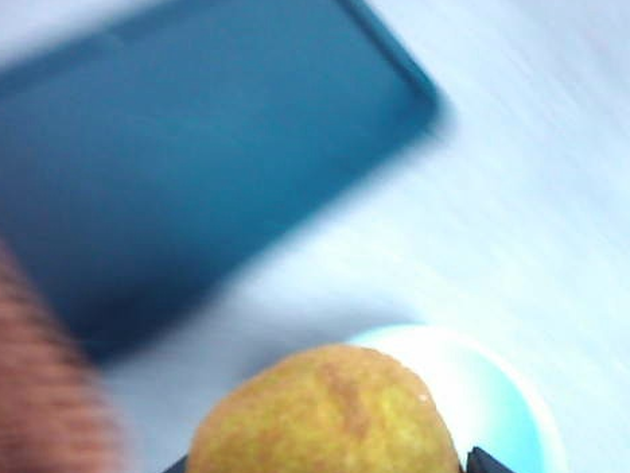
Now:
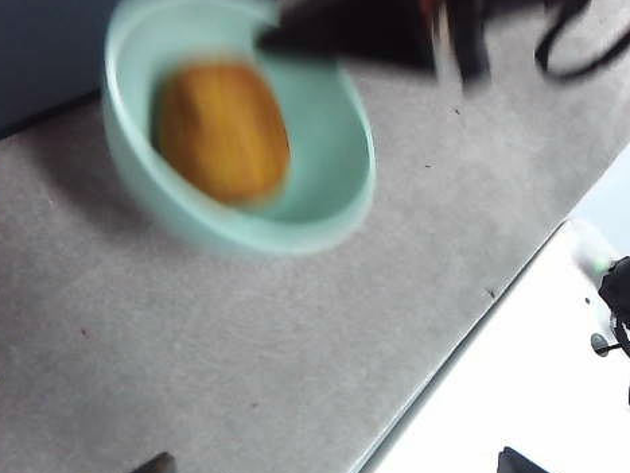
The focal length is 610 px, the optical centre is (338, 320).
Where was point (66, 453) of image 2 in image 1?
out of view
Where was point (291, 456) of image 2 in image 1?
out of view
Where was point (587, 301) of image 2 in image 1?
out of view
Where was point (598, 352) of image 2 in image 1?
out of view
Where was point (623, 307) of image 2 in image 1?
out of view
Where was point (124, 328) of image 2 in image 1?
out of view
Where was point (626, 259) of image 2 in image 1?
out of view
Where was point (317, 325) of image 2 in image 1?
out of view
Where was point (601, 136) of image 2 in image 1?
out of view
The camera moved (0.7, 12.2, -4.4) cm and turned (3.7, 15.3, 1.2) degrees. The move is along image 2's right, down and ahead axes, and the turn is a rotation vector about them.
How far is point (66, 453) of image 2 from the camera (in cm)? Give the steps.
Same point in image 1: out of view, so can't triangulate
Depth by eye ≈ 27.4 cm
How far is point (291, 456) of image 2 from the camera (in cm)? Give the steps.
Same point in image 1: out of view, so can't triangulate
Depth by eye ≈ 32.6 cm
